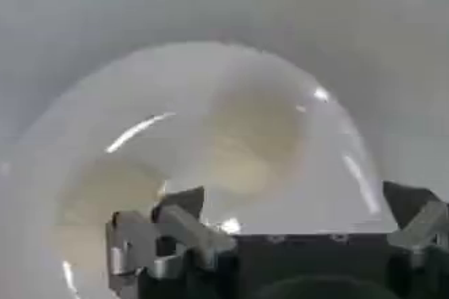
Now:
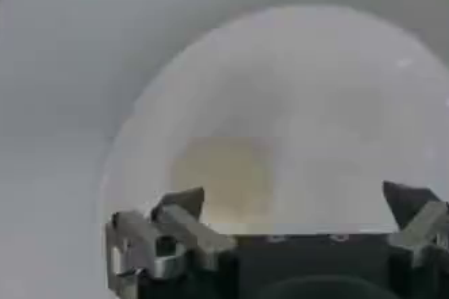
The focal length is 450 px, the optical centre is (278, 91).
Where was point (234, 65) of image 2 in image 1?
[154, 85]
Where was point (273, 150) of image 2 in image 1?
[178, 170]
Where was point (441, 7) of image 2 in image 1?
[359, 64]
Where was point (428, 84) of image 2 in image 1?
[332, 133]
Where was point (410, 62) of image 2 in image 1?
[319, 110]
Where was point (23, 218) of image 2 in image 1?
out of view
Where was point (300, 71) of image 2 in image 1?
[217, 100]
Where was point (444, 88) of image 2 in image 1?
[346, 139]
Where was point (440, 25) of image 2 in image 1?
[356, 79]
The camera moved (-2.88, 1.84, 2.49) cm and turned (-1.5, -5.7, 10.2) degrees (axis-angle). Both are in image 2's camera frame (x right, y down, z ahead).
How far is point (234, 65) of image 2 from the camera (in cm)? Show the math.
In image 1: (154, 85)
Lens distortion: small
With the camera's turn undone = (154, 85) rotated by (1.5, 5.7, -10.2) degrees = (201, 91)
Parallax in x = 201 − 234 = -33 px
Pixels from centre = 201 − 278 = -77 px
Depth = (focal length × move right − pixels from centre × move ahead) ÷ parallax = (450 × (-2.88) − (-77) × 2.49) ÷ (-33) = (-1296 − (-191.73)) ÷ (-33) = -1104.27 ÷ (-33) = 33.5 cm
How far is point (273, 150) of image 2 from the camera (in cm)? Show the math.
In image 1: (178, 170)
Lens distortion: small
With the camera's turn undone = (178, 170) rotated by (1.5, 5.7, -10.2) degrees = (238, 169)
Parallax in x = 238 − 273 = -35 px
Pixels from centre = 238 − 278 = -40 px
Depth = (focal length × move right − pixels from centre × move ahead) ÷ parallax = (450 × (-2.88) − (-40) × 2.49) ÷ (-35) = (-1296 − (-99.6)) ÷ (-35) = -1196.4 ÷ (-35) = 34.2 cm
